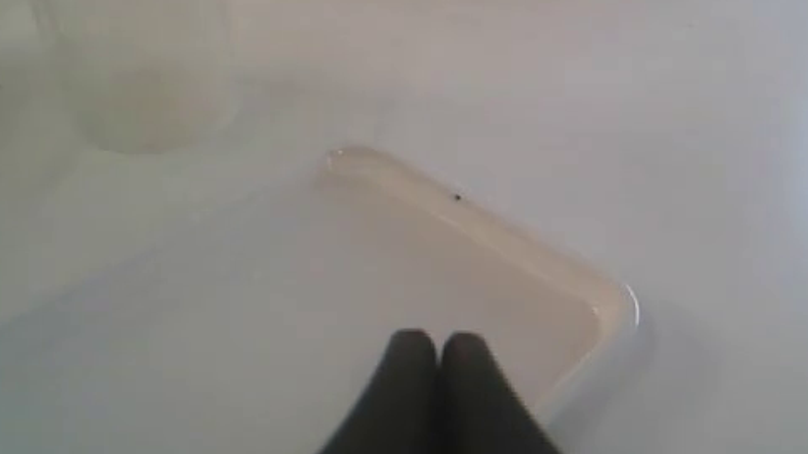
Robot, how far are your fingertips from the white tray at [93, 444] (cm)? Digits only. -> 21.1
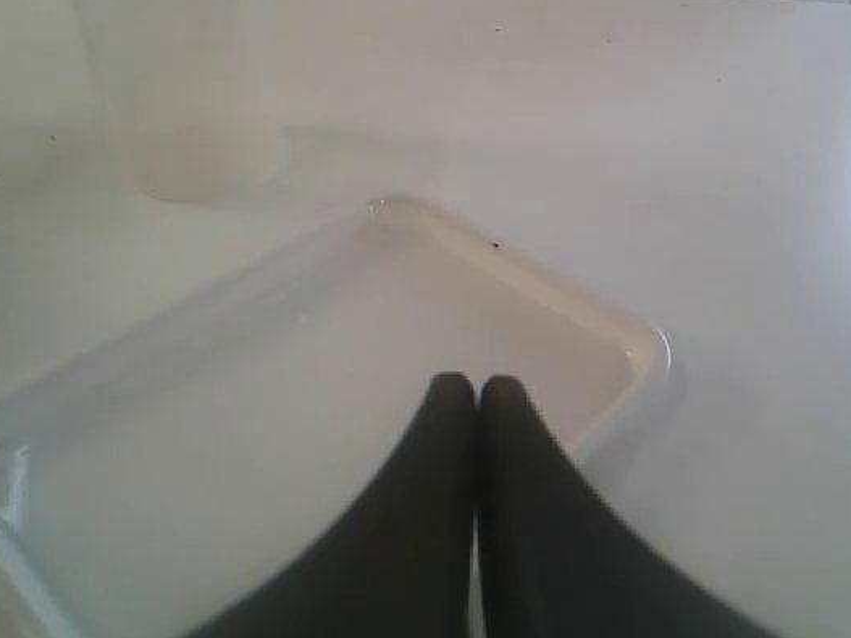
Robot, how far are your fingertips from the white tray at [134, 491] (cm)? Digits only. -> 18.8
